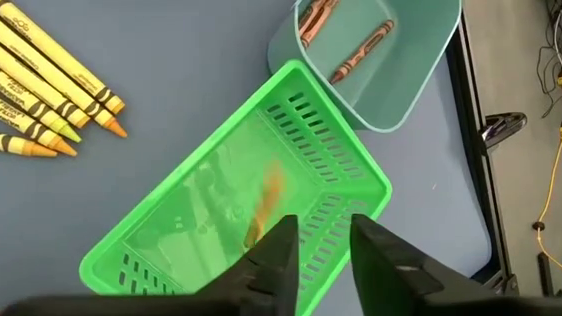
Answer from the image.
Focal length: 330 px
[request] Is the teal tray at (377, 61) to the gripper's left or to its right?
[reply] right
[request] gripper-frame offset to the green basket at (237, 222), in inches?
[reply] left by 2.0, down by 2.0, forward by 4.1
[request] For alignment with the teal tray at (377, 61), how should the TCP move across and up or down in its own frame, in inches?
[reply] right by 2.4, up by 2.1
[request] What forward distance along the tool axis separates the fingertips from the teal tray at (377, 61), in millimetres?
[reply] 210
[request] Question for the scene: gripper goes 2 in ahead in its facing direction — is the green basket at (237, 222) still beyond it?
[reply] Yes
